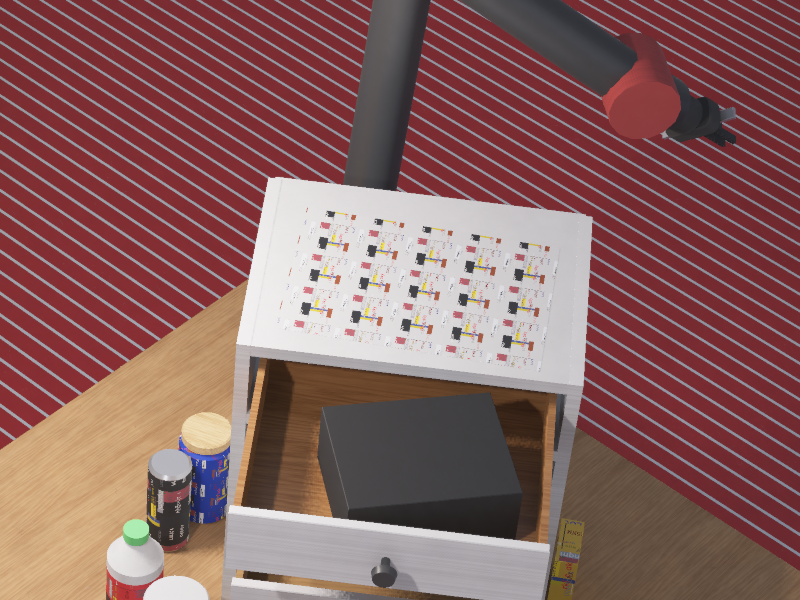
need distance the can at (169, 498) to the box at (421, 465)
[1] 2.03 m [2] 0.23 m [3] 0.48 m [4] 0.98 m
3
need distance the jar at (207, 464) to the spot at (303, 87)
[1] 2.32 m [2] 4.94 m
1
need distance the spot at (186, 525) to the spot at (644, 235)
[1] 0.99 m [2] 0.46 m [3] 2.13 m
3
need distance the spot at (110, 37) to the spot at (726, 114)
[1] 2.44 m [2] 1.49 m
1
need distance the spot at (622, 27) to the spot at (190, 155)
[1] 1.03 m [2] 1.73 m
1
